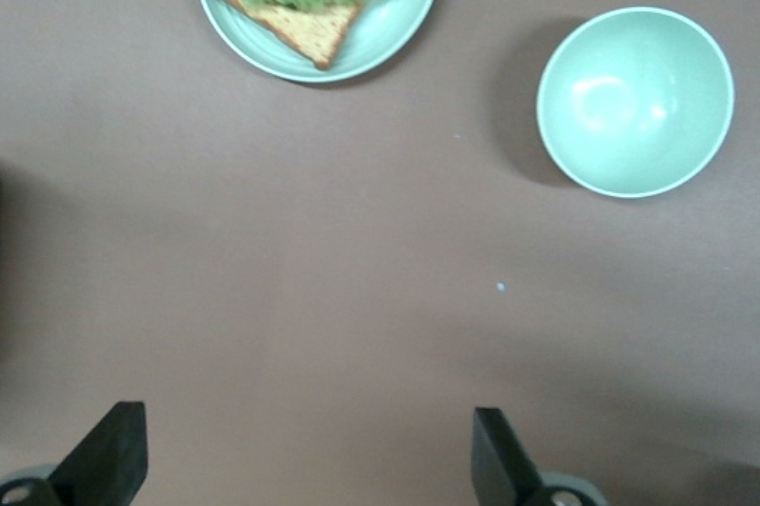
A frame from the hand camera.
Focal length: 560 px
Please say if the pale green bowl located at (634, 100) is on the left or right of the tool. Tell me briefly.
Answer: For the pale green bowl, it's right.
For the gripper to line up with the pale green bowl, what vertical move in the gripper frame is needed? Use cm. Roughly is fine. Tell me briefly.
Answer: A correction of 14 cm up.
How deep is the pale green bowl relative to the fingertips, in the gripper's pointing direction? Use cm. Roughly is fine. Tell me briefly.
Answer: Approximately 29 cm.
